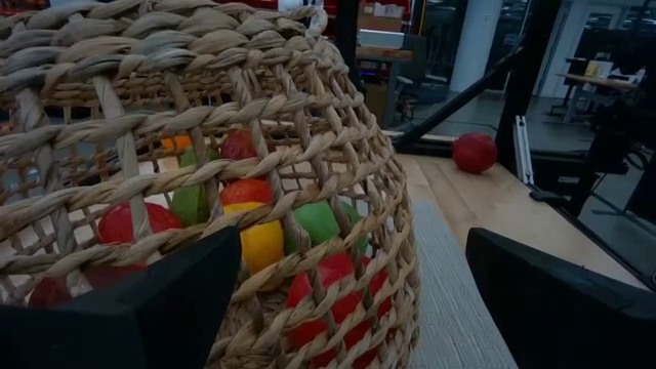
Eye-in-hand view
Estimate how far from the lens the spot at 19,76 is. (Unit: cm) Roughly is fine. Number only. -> 9
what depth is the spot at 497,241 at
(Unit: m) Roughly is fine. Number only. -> 0.09
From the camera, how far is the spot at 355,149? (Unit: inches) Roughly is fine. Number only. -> 5
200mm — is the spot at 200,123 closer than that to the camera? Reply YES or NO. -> YES.
